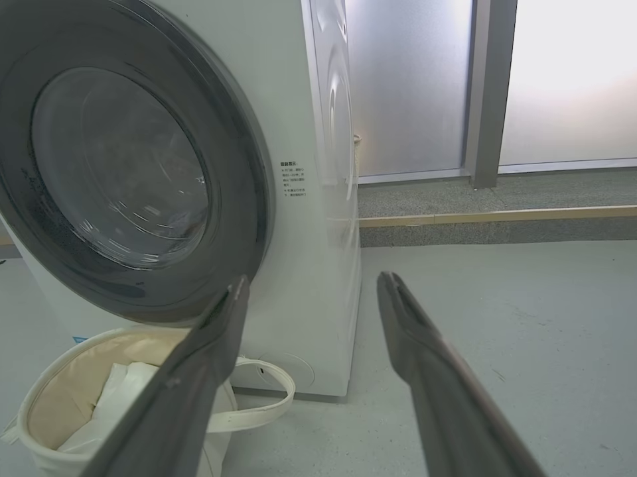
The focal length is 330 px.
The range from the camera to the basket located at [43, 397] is 50 centimetres.
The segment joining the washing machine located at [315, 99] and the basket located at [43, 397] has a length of 62 centimetres.
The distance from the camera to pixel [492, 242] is 115 centimetres.
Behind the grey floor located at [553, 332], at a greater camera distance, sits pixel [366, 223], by 42 centimetres.
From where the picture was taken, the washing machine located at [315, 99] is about 40 centimetres away.
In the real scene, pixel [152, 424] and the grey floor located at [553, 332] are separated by 94 centimetres, point to point.
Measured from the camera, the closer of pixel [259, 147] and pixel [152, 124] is pixel [259, 147].
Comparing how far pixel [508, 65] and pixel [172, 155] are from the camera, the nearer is pixel [172, 155].
